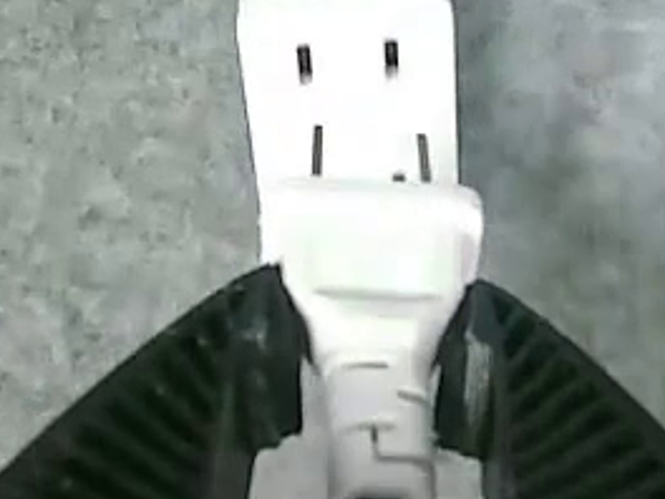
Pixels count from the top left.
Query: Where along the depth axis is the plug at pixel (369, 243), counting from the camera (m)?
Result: 0.125 m.
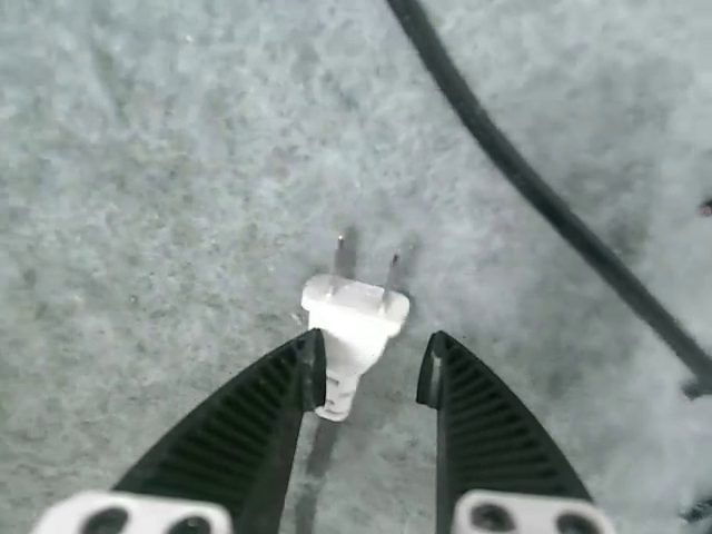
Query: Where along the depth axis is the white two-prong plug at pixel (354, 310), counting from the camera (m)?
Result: 0.120 m.
